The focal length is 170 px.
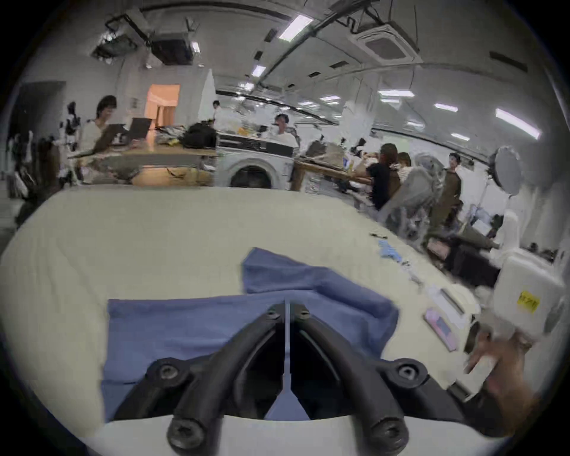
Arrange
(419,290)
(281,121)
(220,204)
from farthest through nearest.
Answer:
1. (281,121)
2. (220,204)
3. (419,290)

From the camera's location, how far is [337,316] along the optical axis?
29.0 cm

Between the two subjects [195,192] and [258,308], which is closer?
[258,308]

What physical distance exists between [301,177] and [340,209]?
0.561 metres

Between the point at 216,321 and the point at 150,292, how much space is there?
14.9 centimetres

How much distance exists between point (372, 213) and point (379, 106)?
777.2 cm

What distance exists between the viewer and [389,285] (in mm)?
437

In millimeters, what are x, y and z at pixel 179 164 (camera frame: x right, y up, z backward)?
(-688, 421, -914)

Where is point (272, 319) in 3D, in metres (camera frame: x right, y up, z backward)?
(-0.008, -0.053, -0.088)

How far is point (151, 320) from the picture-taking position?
0.197 meters

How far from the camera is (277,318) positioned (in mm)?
90

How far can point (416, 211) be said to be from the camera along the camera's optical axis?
1.109 m

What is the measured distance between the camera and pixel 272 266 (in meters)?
0.372

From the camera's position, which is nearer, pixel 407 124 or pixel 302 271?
pixel 302 271

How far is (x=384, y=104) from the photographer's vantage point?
207.58 inches

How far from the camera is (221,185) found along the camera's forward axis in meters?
1.171

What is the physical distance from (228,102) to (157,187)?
7.537m

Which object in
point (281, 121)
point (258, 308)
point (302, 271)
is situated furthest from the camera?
point (281, 121)

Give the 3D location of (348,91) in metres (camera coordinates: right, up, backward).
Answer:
(2.578, 5.545, -5.050)

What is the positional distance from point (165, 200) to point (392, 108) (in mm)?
8541

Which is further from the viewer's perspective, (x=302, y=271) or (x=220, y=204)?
(x=220, y=204)

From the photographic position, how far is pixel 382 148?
4.028 ft

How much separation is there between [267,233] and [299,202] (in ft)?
1.369
